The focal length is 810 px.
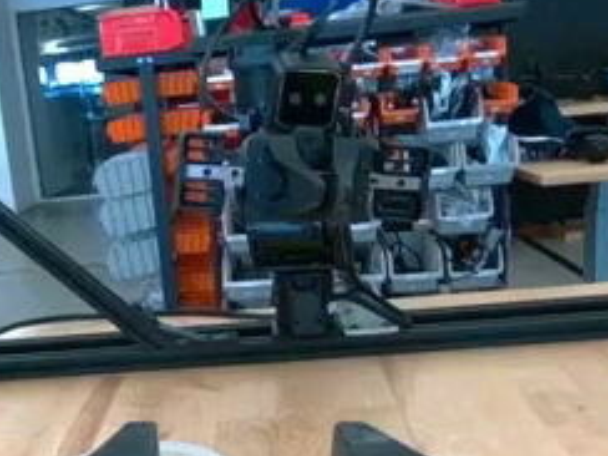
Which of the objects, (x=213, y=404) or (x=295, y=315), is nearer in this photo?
(x=213, y=404)

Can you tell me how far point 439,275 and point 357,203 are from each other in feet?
5.722

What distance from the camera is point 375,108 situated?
7.666 ft

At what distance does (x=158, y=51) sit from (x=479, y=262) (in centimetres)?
131.0

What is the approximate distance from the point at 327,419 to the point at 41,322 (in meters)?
0.408

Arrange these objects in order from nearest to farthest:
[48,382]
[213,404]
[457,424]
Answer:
[457,424] → [213,404] → [48,382]

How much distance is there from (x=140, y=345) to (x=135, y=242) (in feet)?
6.902

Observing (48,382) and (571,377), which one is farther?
(48,382)

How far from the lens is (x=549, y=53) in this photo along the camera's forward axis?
14.221 ft

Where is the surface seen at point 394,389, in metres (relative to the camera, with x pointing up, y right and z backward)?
(-0.133, 0.072, -0.669)

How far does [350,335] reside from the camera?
0.754m

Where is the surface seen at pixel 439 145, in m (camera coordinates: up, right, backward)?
(0.216, 0.353, -2.319)

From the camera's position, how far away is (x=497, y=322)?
774 mm

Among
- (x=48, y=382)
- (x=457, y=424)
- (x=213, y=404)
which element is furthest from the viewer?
(x=48, y=382)

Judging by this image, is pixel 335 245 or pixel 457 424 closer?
pixel 457 424

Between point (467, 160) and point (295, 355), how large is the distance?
5.333 ft

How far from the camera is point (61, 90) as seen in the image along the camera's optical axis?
16.805 feet

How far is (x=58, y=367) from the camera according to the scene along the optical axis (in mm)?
737

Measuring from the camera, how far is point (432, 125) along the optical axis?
7.522 ft

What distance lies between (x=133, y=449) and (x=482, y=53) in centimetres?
237.0

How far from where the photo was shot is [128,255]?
2817 millimetres

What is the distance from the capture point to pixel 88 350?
0.763m

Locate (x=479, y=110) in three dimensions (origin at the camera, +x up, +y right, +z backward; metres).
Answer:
(0.308, 0.457, -2.331)
